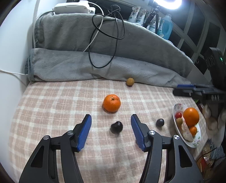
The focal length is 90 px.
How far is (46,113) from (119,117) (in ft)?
0.558

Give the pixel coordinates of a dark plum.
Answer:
[116, 127]

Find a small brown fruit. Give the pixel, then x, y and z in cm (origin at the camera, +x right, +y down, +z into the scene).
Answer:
(130,82), at (6.1, -3.8, 27.7)

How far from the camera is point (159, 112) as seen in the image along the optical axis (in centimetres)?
23.9

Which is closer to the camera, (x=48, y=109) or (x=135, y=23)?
(x=48, y=109)

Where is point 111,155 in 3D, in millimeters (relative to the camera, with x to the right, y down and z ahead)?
(0, 114, 131)

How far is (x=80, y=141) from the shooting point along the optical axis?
0.227 feet

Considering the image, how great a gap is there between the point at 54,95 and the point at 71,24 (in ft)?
0.689

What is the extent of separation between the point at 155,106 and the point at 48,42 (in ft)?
1.325

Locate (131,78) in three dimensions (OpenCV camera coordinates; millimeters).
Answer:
(68, -51, 281)

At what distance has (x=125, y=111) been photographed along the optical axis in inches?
8.41

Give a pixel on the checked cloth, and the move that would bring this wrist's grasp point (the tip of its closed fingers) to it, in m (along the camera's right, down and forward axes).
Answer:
[56, 107], offset (-0.125, -0.004, 0.039)

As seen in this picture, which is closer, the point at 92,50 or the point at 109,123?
the point at 109,123

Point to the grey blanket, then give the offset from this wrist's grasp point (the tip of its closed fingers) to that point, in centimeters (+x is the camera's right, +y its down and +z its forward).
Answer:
(98, 61), offset (-3.7, -13.1, 11.6)

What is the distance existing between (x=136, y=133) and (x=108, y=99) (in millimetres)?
109

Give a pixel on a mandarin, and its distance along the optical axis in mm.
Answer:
(111, 103), 185 mm

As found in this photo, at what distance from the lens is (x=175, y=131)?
7.76 inches

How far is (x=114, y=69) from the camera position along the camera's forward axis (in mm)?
262

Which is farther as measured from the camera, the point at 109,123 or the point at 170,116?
the point at 170,116

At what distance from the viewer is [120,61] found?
264 mm

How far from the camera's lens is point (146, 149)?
0.062 metres

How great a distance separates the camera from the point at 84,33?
0.208 meters
